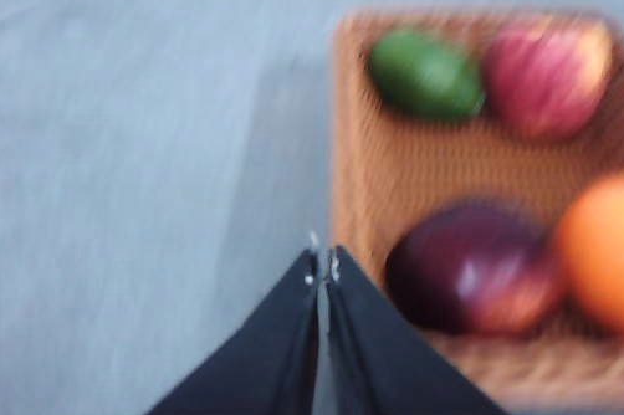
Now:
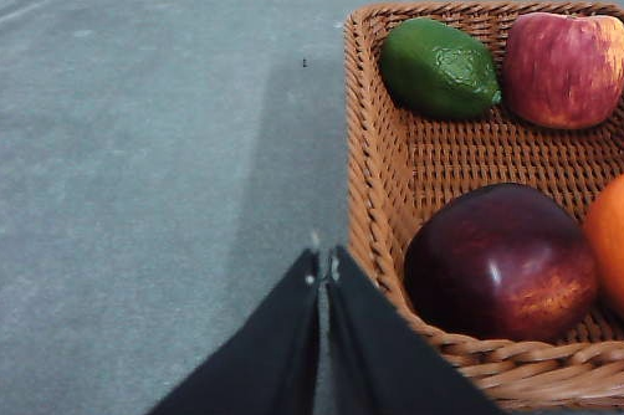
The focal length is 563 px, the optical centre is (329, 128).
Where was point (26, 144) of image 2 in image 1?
[21, 143]
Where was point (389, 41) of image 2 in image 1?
[376, 49]
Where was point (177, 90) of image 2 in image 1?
[169, 90]
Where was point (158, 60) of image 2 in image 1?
[150, 59]
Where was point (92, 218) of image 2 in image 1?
[87, 217]
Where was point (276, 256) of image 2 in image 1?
[265, 256]
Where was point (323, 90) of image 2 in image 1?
[312, 92]
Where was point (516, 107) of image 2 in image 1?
[497, 115]
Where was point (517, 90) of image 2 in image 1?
[498, 99]
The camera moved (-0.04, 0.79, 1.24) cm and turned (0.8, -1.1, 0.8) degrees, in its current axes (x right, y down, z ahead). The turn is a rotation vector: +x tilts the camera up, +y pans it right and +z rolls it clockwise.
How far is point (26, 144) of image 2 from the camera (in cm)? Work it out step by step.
In image 1: (21, 143)
Lens distortion: small
Without the rotation = (21, 143) rotated by (-0.8, 1.1, -0.8) degrees = (35, 155)
Shift in y = 155 - 144 = 11 px
Pixels from centre = 155 - 128 = 27 px
Depth = (focal length * move down - pixels from centre * move ahead) / shift = (563 * 0.79 - 27 * 1.24) / 11 = (444.77 - 33.48) / 11 = 411.29 / 11 = 37.4 cm
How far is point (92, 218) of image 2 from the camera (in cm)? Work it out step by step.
In image 1: (87, 217)
Lens distortion: small
Without the rotation = (87, 217) rotated by (-0.8, 1.1, -0.8) degrees = (100, 228)
Shift in y = 228 - 218 = 10 px
Pixels from centre = 228 - 128 = 100 px
Depth = (focal length * move down - pixels from centre * move ahead) / shift = (563 * 0.79 - 100 * 1.24) / 10 = (444.77 - 124) / 10 = 320.77 / 10 = 32.1 cm
